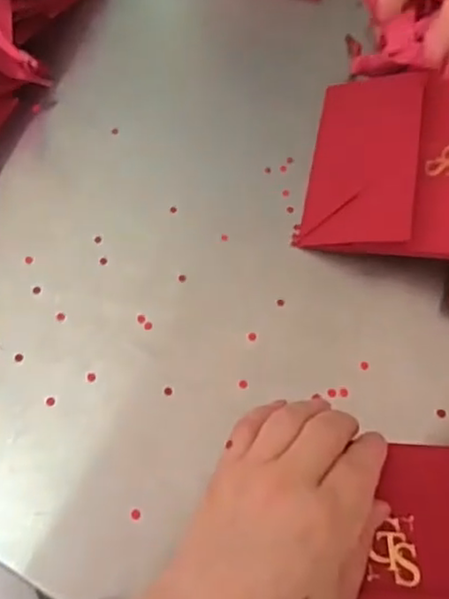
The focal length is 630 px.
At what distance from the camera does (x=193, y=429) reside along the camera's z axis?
0.369 metres

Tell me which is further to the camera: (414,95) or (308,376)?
(414,95)

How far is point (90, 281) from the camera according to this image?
0.396 m

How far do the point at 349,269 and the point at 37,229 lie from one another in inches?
8.16

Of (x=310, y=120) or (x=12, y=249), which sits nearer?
(x=12, y=249)

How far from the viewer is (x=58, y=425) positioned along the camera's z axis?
1.190 feet

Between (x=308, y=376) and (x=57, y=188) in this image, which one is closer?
(x=308, y=376)

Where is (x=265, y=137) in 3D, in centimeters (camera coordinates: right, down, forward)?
(2.9, -12.0, 45.3)

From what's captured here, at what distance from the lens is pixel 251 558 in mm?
296

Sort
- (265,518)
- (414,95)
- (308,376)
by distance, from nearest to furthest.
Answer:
(265,518) < (308,376) < (414,95)

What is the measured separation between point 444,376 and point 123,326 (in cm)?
19.1

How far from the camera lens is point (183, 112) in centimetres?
45.7

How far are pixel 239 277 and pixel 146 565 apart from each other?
170mm

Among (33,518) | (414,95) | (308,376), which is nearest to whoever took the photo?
(33,518)

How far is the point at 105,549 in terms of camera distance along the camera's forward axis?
1.117 ft

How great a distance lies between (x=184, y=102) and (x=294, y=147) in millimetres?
91

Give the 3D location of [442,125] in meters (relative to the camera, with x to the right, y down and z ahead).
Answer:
(0.144, -0.118, 0.421)

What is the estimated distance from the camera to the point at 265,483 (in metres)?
0.312

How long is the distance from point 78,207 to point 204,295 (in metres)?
0.108

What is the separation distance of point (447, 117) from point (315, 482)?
258mm

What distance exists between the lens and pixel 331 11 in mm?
505

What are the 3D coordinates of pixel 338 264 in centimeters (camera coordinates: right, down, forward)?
(7.2, -2.5, 41.4)

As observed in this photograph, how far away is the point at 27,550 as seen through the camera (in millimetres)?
336
